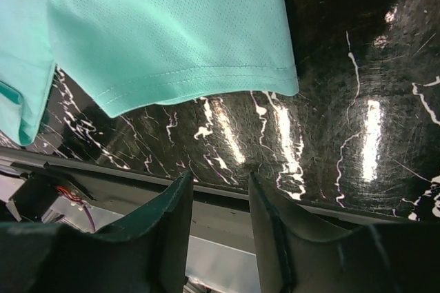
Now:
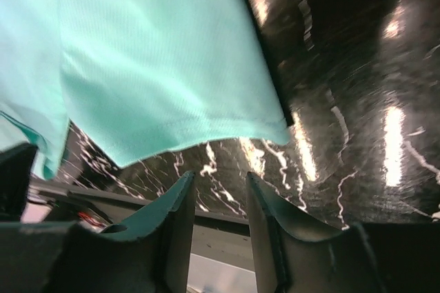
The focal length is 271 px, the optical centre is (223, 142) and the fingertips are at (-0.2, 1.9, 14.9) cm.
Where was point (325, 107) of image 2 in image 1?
[342, 52]
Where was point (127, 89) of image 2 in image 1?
[123, 29]
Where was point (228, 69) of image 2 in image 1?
[241, 4]
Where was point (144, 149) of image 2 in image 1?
[139, 99]
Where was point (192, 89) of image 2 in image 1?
[196, 30]
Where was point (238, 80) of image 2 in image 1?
[251, 18]
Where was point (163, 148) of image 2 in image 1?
[159, 99]
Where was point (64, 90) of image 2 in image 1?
[51, 27]
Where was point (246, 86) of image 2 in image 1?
[258, 25]
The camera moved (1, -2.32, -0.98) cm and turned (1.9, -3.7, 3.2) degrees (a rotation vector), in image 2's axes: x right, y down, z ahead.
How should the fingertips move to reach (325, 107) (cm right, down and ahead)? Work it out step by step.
In image 1: (342, 52)
Lens distortion: small
With the camera's turn undone = (342, 52) rotated by (-1.9, 3.7, -3.2) degrees = (357, 52)
Disparity in y = 52 - 107 = -55 px
Pixels from centre = 52 - 142 = -90 px
Depth = (focal length * move down - pixels from centre * move ahead) / disparity = (271 * (-2.32) - (-90) * (-0.98)) / (-55) = (-628.72 - 88.2) / (-55) = -716.92 / (-55) = 13.0 cm
Right of the camera = (x - centre x) * depth / focal length = (325 - 223) * 13.0 / 271 = 4.9 cm
Down from the camera = (y - centre y) * depth / focal length = (107 - 142) * 13.0 / 271 = -1.7 cm
From the fingertips = (right, down, depth) - fingertips = (4.9, -1.7, 13.0) - (-0.2, 1.9, 14.9) = (5.1, -3.6, -1.9) cm
Between the fingers? no
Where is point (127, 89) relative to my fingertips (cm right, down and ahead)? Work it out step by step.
In image 1: (123, 29)
Lens distortion: small
With the camera's turn undone = (123, 29) rotated by (-1.9, 3.7, -3.2) degrees = (138, 47)
Disparity in y = 47 - 89 = -42 px
Pixels from centre = 47 - 142 = -95 px
Depth = (focal length * move down - pixels from centre * move ahead) / disparity = (271 * (-2.32) - (-95) * (-0.98)) / (-42) = (-628.72 - 93.1) / (-42) = -721.82 / (-42) = 17.2 cm
Right of the camera = (x - centre x) * depth / focal length = (127 - 223) * 17.2 / 271 = -6.1 cm
Down from the camera = (y - centre y) * depth / focal length = (89 - 142) * 17.2 / 271 = -3.4 cm
From the fingertips = (right, down, depth) - fingertips = (-6.1, -3.4, 17.2) - (-0.2, 1.9, 14.9) = (-5.9, -5.3, 2.3) cm
Between the fingers? no
